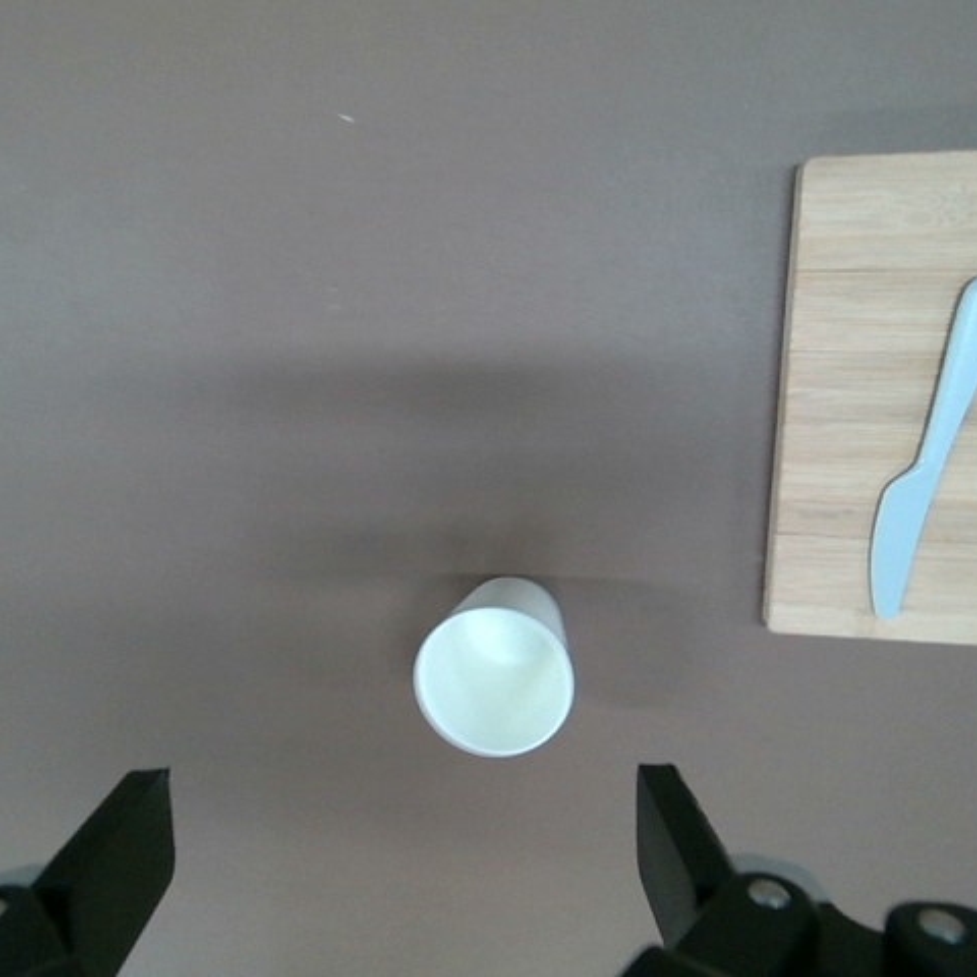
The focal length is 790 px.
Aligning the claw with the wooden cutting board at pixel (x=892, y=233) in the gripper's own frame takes 21.9 cm to the right and 15.7 cm up.
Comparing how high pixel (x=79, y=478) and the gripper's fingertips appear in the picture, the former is higher.
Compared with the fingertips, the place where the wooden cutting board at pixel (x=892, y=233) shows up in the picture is higher.
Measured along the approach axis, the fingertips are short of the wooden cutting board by 22.4 cm.
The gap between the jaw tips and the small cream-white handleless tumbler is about 28.6 cm.
